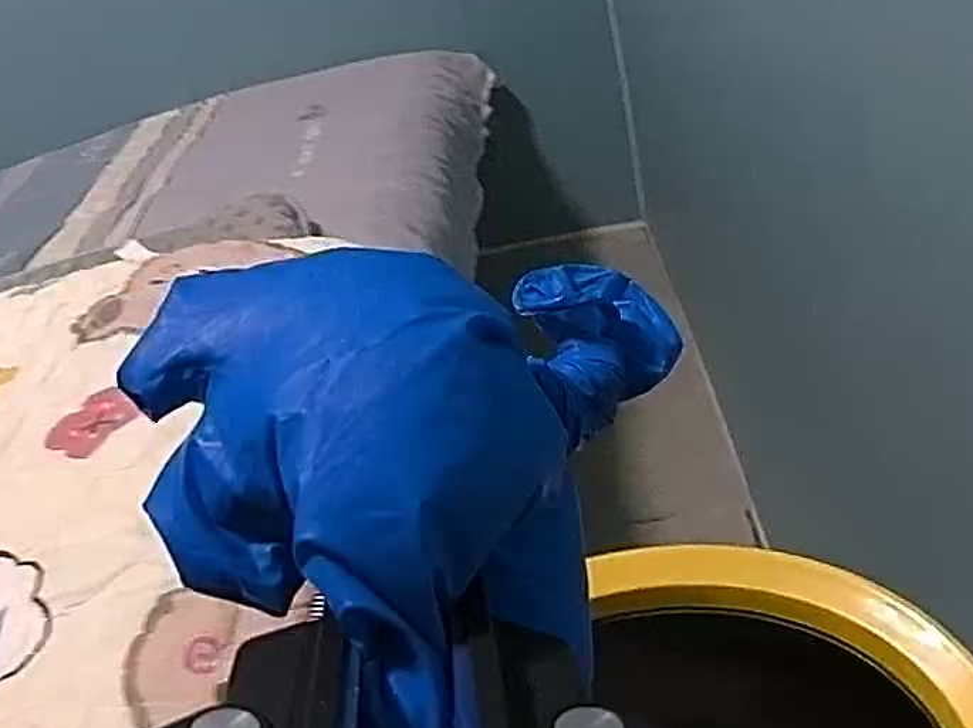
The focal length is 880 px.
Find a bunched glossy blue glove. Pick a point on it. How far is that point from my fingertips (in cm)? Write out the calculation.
Where the fingertips would meet: at (411, 578), depth ~ 12.9 cm
Bunched glossy blue glove: at (382, 442), depth ~ 10.1 cm
Forward = object depth - fingertip depth = 10.1 - 12.9 = -2.8 cm
Right of the fingertips ~ -0.4 cm
Down from the fingertips ~ -2.4 cm
Total distance = sqrt(forward**2 + right**2 + down**2) = sqrt((-2.8)**2 + (-0.4)**2 + (-2.4)**2) = 3.7 cm
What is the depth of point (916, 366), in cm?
47.2
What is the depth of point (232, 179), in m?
1.192
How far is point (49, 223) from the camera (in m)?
1.323
